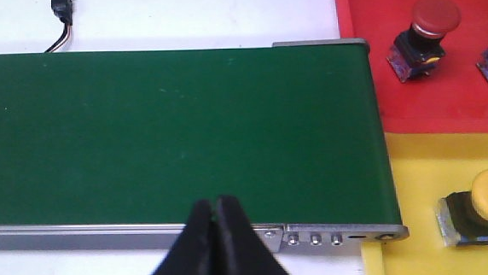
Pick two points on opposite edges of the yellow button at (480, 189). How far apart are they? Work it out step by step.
True size ~ 2.7 cm
Opposite edges: (480, 173), (480, 215)
Size in pixels = 215 - 173 = 42 px
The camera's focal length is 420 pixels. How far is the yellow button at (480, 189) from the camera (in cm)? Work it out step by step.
Depth = focal length * true size / size in pixels = 420 * 2.7 / 42 = 27.0 cm
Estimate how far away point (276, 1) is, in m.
0.467
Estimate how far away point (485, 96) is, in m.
0.389
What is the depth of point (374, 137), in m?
0.306
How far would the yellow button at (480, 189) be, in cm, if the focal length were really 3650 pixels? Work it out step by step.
Depth = focal length * true size / size in pixels = 3650 * 2.7 / 42 = 234.6 cm
